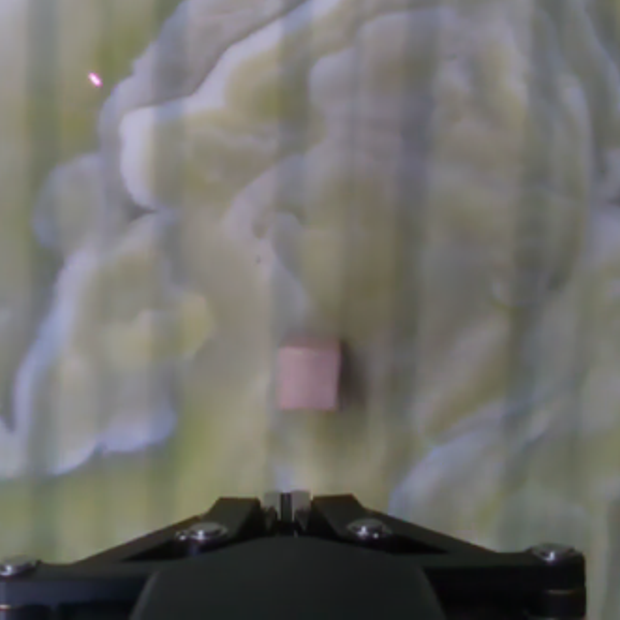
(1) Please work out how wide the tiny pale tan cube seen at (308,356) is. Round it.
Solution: about 2 centimetres
